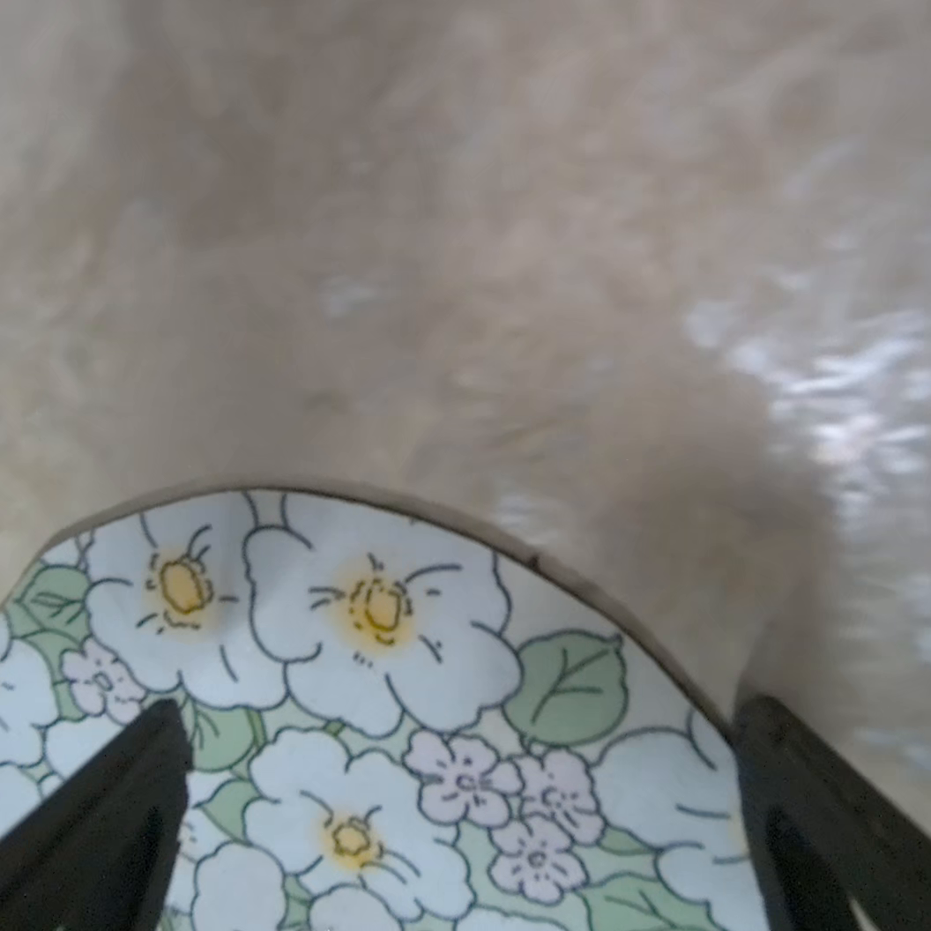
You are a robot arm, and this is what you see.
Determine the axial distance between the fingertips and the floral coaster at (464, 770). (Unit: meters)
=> 0.005 meters
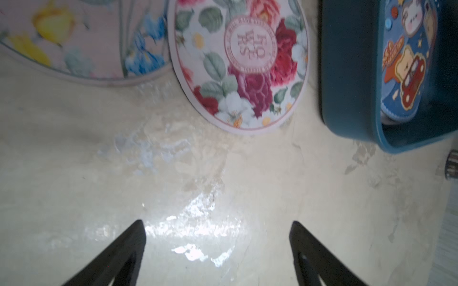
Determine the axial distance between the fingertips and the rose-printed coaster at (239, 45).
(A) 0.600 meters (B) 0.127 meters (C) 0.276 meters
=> (B)
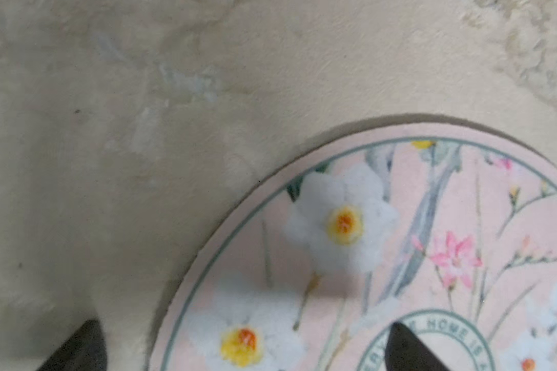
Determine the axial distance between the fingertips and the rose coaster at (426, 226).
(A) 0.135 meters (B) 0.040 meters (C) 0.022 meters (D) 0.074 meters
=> (C)
